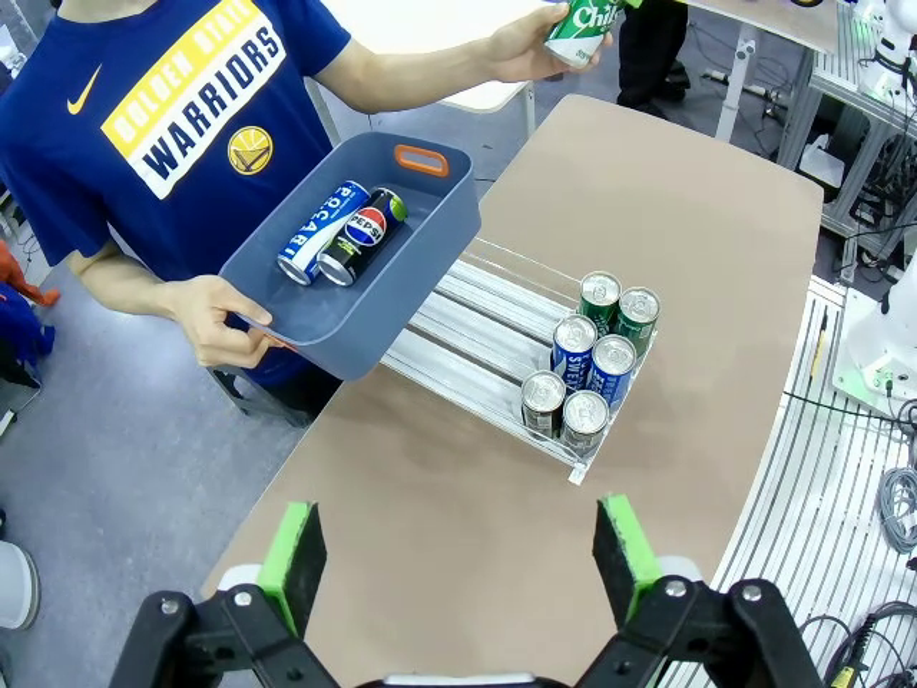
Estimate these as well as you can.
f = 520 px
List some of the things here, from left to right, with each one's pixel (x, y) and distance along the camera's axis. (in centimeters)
- blue soda can: [298, 260], 55.7 cm
- black soda can: [348, 255], 55.5 cm
- clear display rack: [489, 324], 77.5 cm
- black soda can: [543, 394], 58.6 cm
- blue soda can: [575, 337], 59.3 cm
- blue soda can: [613, 357], 57.5 cm

